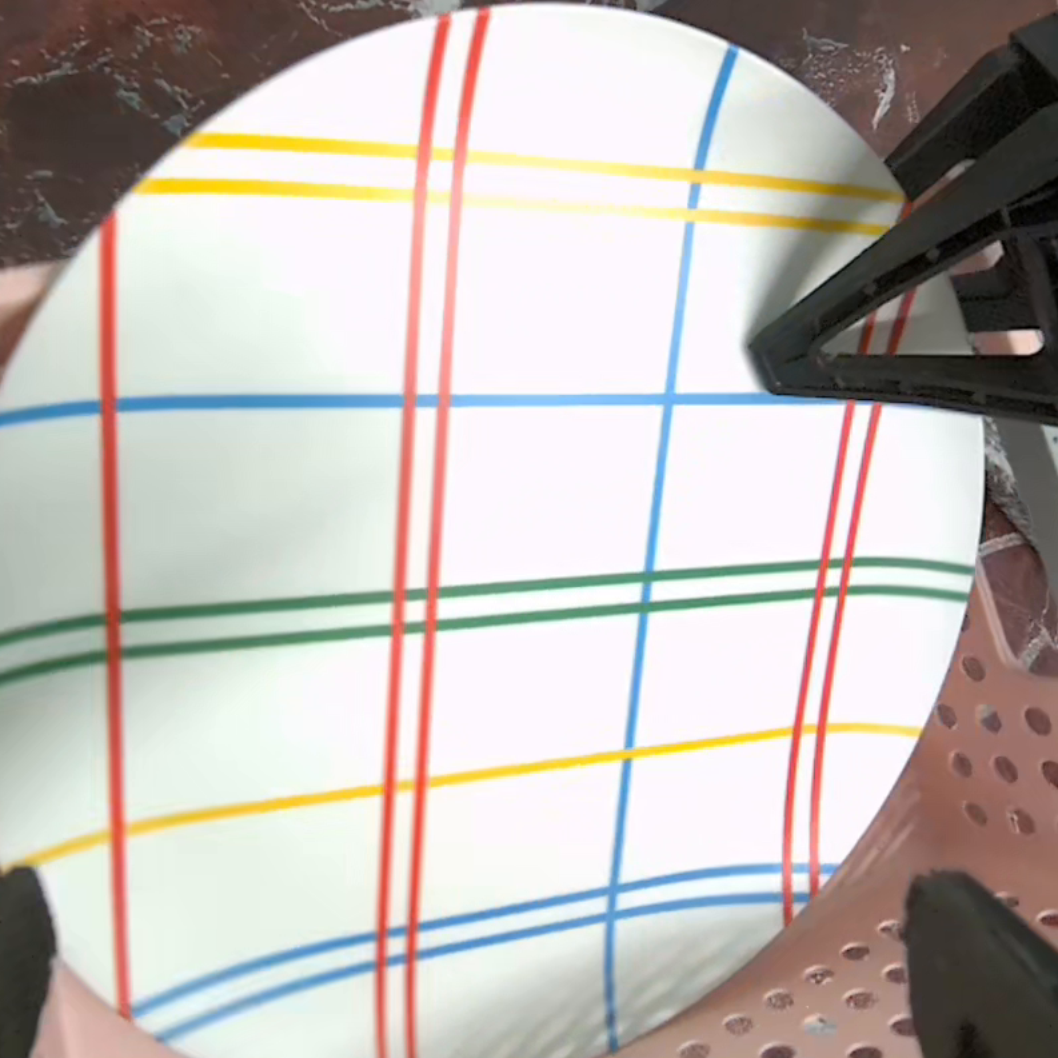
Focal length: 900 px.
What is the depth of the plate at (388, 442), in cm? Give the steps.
Actual size ≈ 24.2 cm
Edge pixels: (287, 72), (625, 1040)
Size in the image = √((625 - 287)² + (1040 - 72)²) = 1025 px
Distance = focal length × actual size / size in the image = 900 × 24.2 / 1025 = 21.2 cm
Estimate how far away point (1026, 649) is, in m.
0.290
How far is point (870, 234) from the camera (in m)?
0.221
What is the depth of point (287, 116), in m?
0.176
